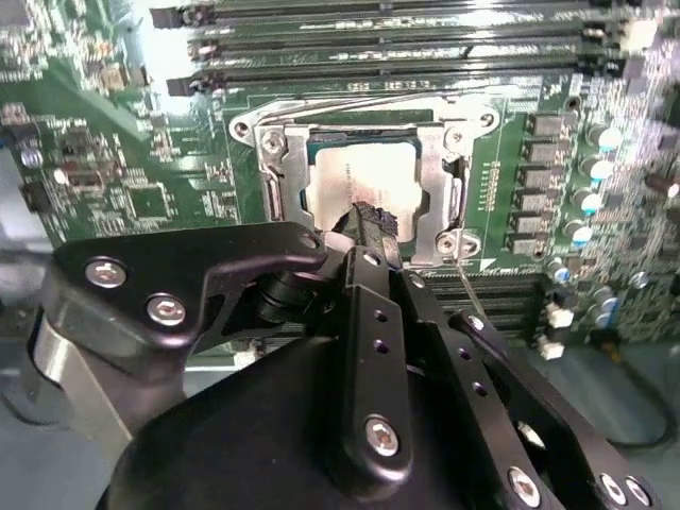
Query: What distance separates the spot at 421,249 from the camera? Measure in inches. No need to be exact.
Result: Somewhere near 7 in.
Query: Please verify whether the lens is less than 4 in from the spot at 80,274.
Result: Yes
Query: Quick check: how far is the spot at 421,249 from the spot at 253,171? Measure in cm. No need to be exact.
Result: Close to 8 cm.
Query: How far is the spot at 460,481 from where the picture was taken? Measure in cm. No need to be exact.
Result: It's about 7 cm away.
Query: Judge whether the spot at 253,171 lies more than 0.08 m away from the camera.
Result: Yes
